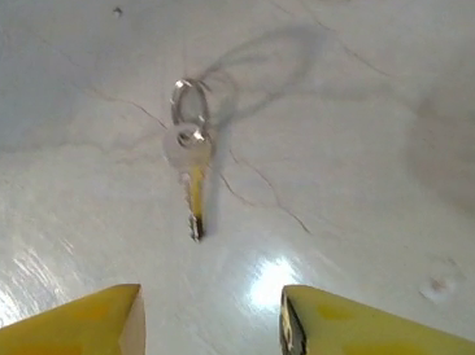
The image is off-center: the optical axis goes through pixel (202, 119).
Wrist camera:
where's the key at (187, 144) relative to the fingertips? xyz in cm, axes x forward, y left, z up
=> (8.1, 0.7, 2.7)
